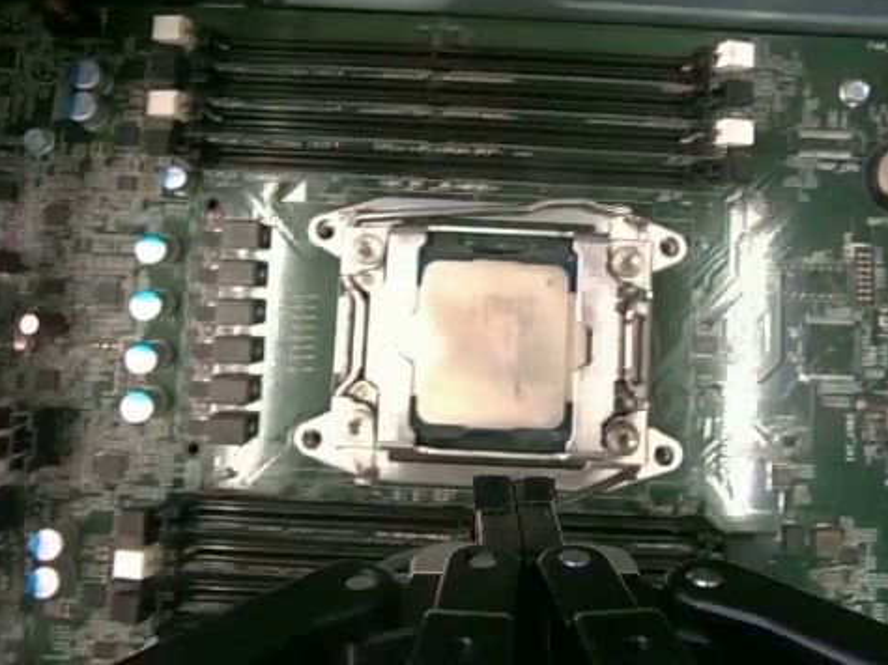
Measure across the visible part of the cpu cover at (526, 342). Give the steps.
True size ≈ 8.2 cm
Edge pixels: (337, 338), (650, 346)
Apparent size = √((650 − 337)² + (346 − 338)²) = 313 px
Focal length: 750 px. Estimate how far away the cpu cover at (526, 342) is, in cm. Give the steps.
Depth = focal length × true size / apparent size = 750 × 8.2 / 313 = 19.6 cm
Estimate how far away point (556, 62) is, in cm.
20.7
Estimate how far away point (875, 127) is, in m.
0.207
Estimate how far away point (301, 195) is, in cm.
20.4
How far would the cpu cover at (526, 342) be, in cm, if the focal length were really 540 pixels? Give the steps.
Depth = focal length × true size / apparent size = 540 × 8.2 / 313 = 14.1 cm
